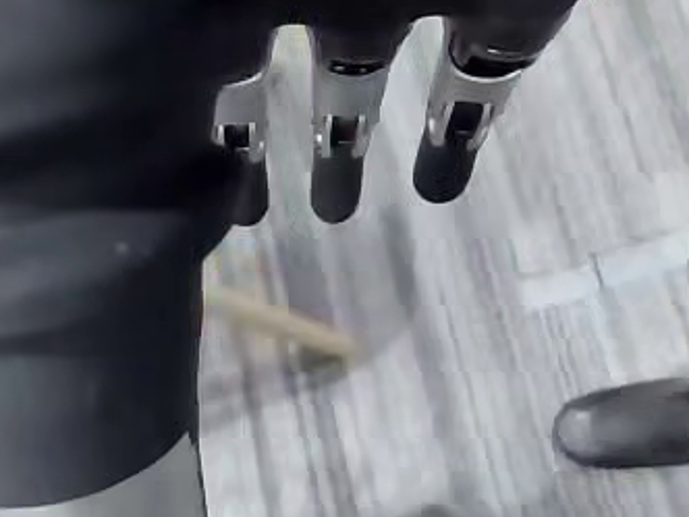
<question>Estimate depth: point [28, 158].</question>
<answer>Maybe 5 centimeters.</answer>
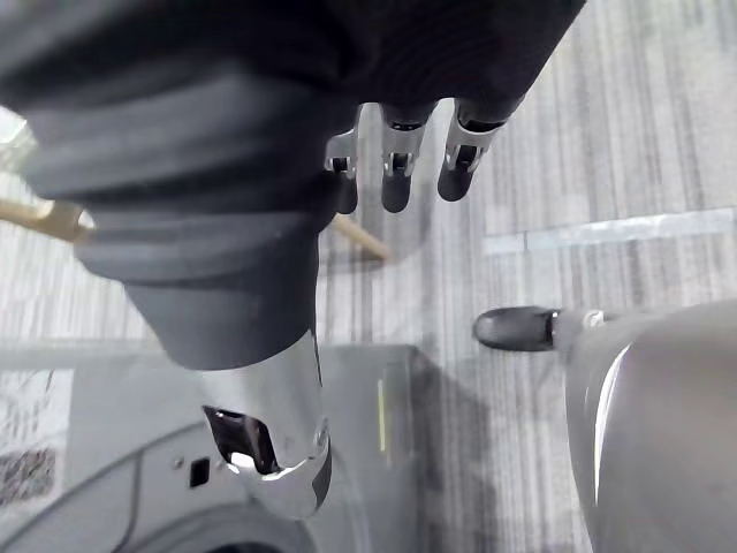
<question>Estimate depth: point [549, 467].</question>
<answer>Maybe 50 centimeters.</answer>
